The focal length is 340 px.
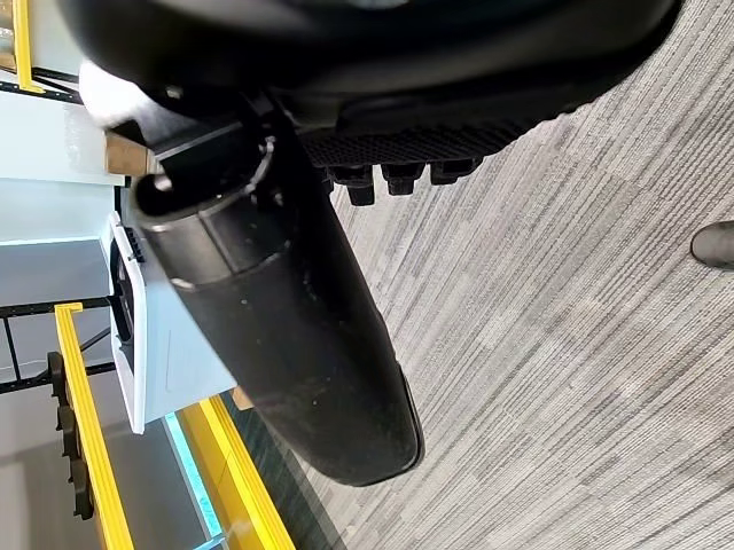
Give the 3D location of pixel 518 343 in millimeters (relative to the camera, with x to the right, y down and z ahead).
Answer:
(290, 113, 658)

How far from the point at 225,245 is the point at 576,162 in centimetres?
65.3

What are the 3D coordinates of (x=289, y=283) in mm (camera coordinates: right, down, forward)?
(-15, 0, 70)

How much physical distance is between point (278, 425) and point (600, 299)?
0.623 metres

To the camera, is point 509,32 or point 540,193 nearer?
point 509,32

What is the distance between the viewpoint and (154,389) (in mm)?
992

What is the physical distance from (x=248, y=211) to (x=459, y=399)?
2.575 feet

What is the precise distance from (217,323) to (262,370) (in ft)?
0.049

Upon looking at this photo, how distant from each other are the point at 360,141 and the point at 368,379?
5.6cm

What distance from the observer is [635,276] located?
0.531 meters

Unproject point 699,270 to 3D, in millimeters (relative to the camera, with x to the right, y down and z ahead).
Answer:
(465, -17, 483)

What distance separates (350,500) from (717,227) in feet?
3.683

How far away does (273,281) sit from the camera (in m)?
0.068

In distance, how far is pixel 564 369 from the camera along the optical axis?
24.01 inches

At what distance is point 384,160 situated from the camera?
0.078 metres

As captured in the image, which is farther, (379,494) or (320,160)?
(379,494)

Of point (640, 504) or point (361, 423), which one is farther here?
point (640, 504)

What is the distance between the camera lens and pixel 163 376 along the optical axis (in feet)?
3.251

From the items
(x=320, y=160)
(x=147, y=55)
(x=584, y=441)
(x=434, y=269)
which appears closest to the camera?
(x=147, y=55)

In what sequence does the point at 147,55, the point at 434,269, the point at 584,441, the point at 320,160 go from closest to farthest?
1. the point at 147,55
2. the point at 320,160
3. the point at 584,441
4. the point at 434,269

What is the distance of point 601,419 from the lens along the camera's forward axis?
0.583m

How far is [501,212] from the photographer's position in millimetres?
656

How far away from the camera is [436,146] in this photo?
0.232 ft
